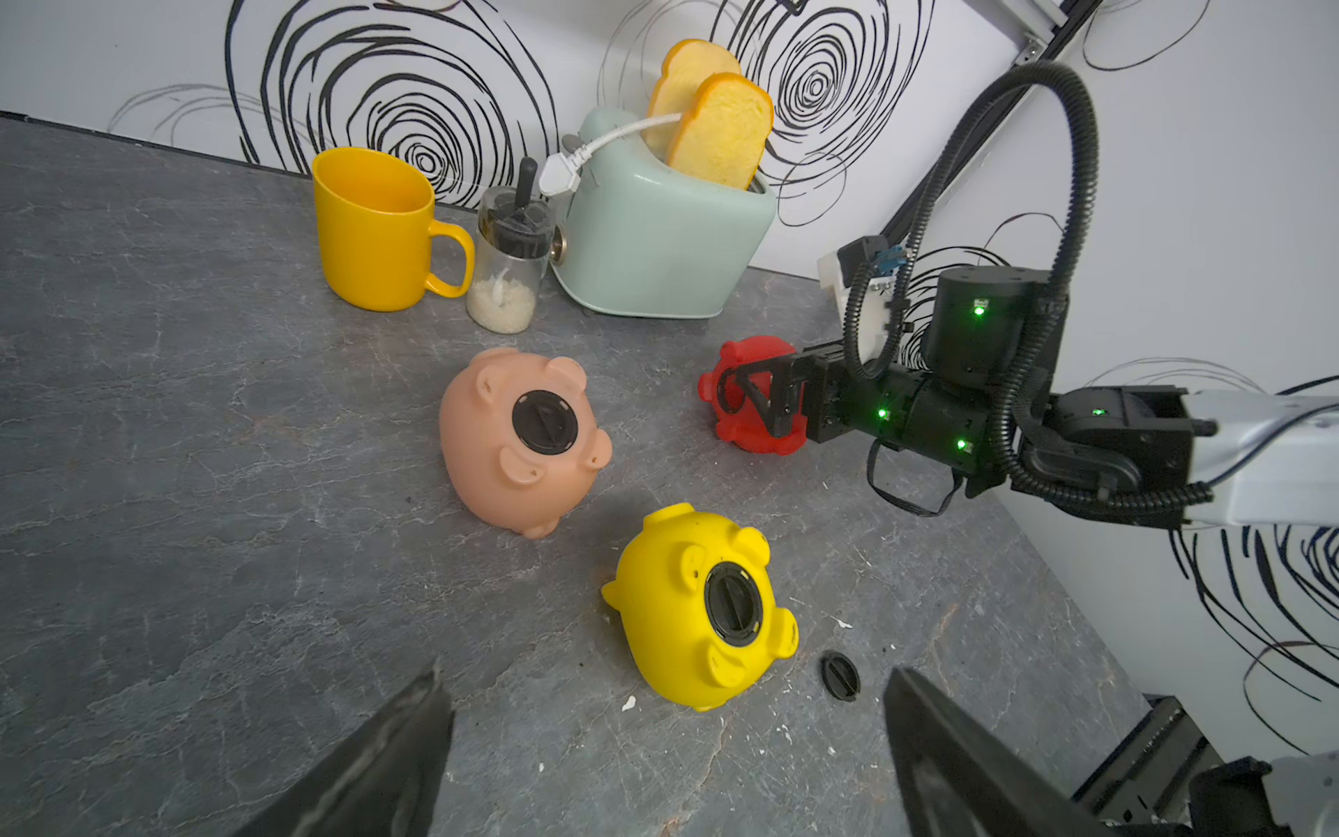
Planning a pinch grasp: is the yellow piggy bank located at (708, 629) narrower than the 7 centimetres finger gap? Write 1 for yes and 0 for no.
0
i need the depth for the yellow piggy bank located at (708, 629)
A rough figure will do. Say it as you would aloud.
Twenty-seven centimetres.
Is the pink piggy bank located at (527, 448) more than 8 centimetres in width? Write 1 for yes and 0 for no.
1
